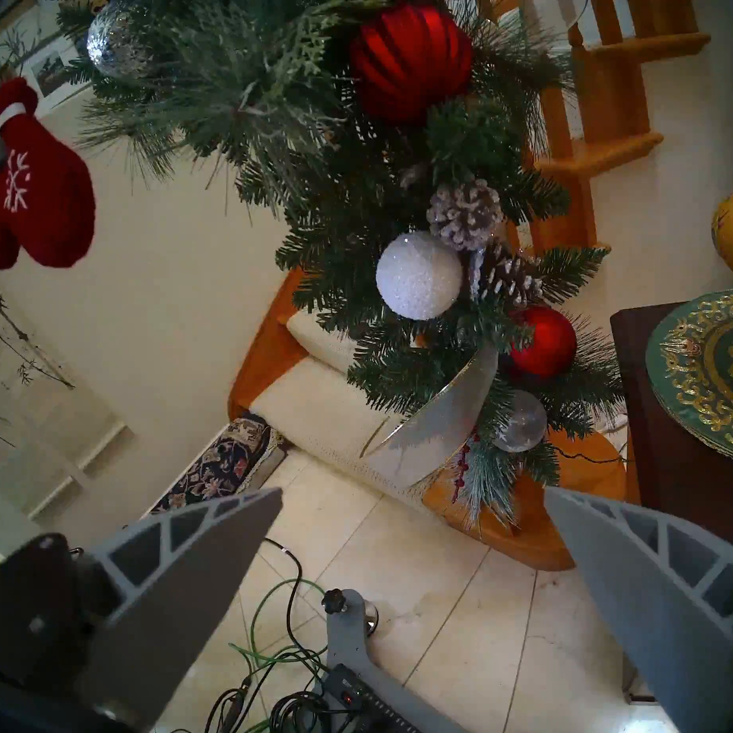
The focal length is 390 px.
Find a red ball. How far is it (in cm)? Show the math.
Location: (548, 356)
Edges: (538, 375), (550, 308)
Size in the image = √((550 - 538)² + (375 - 308)²) = 68 px
Physical size ≈ 6.8 cm
Depth = focal length · physical size / size in the image = 390 · 6.8 / 68 = 39.0 cm
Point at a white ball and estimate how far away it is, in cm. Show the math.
Location: (417, 268)
Edges: (383, 252), (453, 302)
Size in the image = √((453 - 383)² + (302 - 252)²) = 86 px
Physical size ≈ 6.5 cm
Depth = focal length · physical size / size in the image = 390 · 6.5 / 86 = 29.5 cm
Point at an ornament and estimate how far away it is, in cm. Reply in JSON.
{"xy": [410, 56], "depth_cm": 18.7}
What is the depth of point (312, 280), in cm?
35.5
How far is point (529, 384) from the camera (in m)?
0.386
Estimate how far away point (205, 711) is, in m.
0.878
